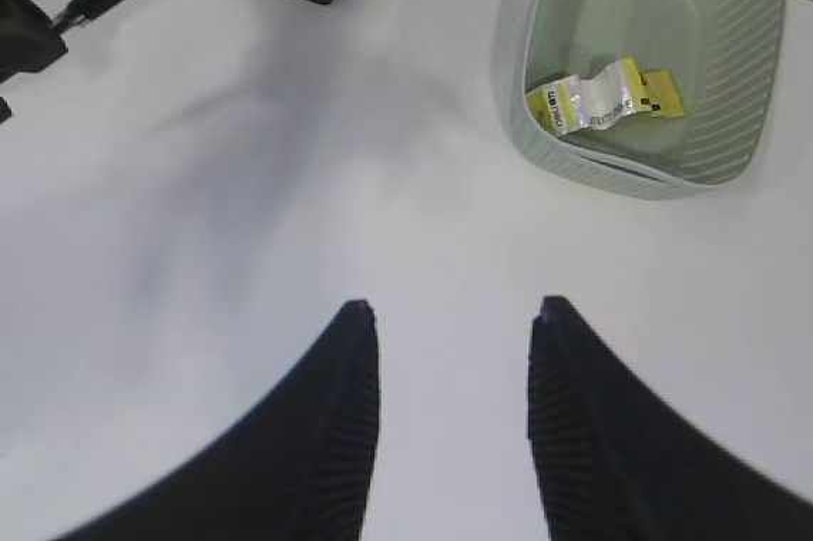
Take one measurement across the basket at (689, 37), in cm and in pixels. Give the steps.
Real span ≈ 17.2 cm
Edges: (536, 2), (777, 58)
Span in pixels = √((777 − 536)² + (58 − 2)²) = 247 px
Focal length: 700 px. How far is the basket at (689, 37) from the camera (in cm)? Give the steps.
Distance = focal length × real span ÷ span in pixels = 700 × 17.2 ÷ 247 = 48.7 cm
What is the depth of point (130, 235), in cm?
45.0
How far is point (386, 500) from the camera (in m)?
0.43
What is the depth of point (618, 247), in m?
0.48
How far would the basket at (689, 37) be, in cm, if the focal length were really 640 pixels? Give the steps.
Distance = focal length × real span ÷ span in pixels = 640 × 17.2 ÷ 247 = 44.6 cm
